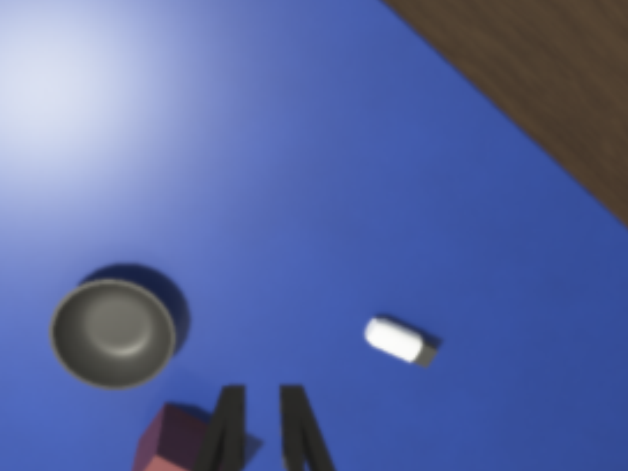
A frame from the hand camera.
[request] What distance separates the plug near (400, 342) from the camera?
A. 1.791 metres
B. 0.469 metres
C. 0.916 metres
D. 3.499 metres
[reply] B.
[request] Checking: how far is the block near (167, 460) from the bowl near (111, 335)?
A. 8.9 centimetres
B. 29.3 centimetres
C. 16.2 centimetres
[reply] A.
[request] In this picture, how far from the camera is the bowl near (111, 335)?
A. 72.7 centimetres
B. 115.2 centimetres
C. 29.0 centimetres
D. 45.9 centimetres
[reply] D.
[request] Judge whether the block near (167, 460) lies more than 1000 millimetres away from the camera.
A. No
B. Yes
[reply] A.
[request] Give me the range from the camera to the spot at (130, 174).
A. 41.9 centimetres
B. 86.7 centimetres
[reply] A.
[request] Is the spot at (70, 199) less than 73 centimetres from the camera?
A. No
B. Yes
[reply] B.
